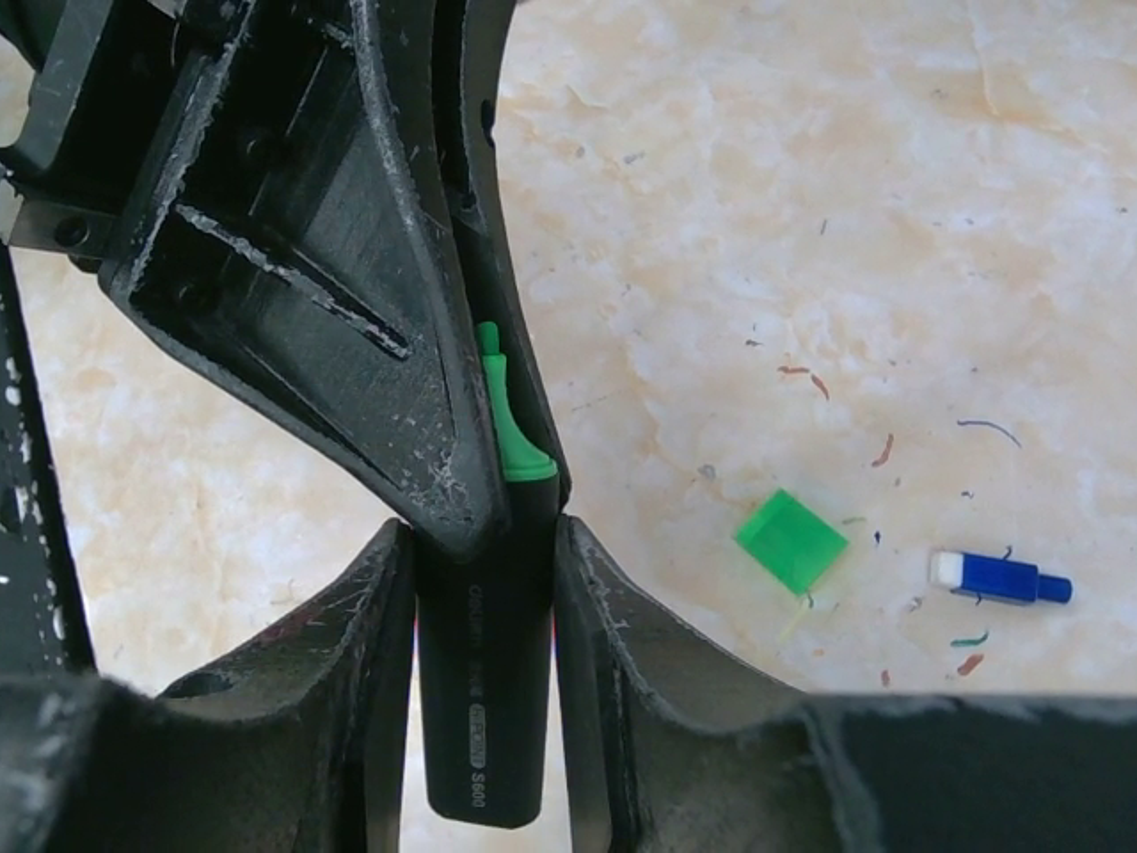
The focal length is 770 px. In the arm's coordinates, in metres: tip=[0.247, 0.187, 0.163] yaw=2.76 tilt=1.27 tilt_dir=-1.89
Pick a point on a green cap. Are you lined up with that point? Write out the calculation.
Green cap: pixel (528, 466)
Spot straight below the gripper: (489, 537)
Offset right in the image ~ 0.010 m
Offset up in the image ~ 0.007 m
Image right, in the arm's axes = (cos(yaw), sin(yaw)) = (cos(2.76), sin(2.76)) = (-0.928, 0.372)
Image up, in the arm's axes = (-sin(yaw), cos(yaw)) = (-0.372, -0.928)
Move = offset right * image right + offset up * image up = 0.010 * (-0.928, 0.372) + 0.007 * (-0.372, -0.928) = (-0.012, -0.003) m
Target = tip + move = (0.247, 0.187) + (-0.012, -0.003) = (0.235, 0.184) m
Distance to move = sqrt((-0.012)**2 + (-0.003)**2) = 0.012 m
Lined up (within 0.02 m)? 0.012 < 0.02, so yes
